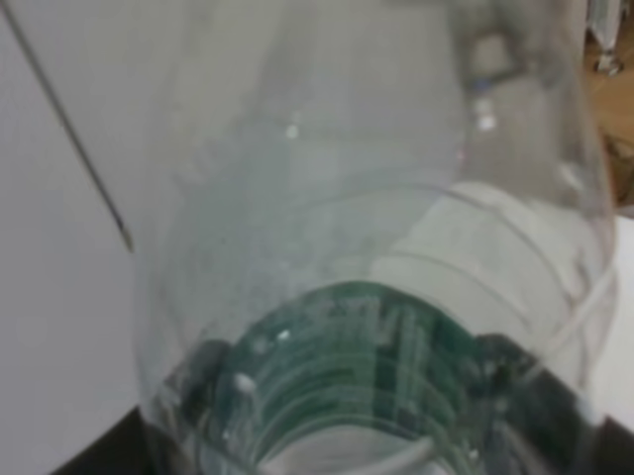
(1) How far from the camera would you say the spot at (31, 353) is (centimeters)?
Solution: Approximately 33.4 centimeters.
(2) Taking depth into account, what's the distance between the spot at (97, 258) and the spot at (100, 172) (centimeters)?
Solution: Approximately 5.0 centimeters.
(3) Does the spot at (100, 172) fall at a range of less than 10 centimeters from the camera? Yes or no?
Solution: No.
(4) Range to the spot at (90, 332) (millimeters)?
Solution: Approximately 353 millimeters.
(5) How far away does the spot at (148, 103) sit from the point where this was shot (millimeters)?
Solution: Approximately 314 millimeters.
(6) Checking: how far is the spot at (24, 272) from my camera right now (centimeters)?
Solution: Approximately 31.4 centimeters.
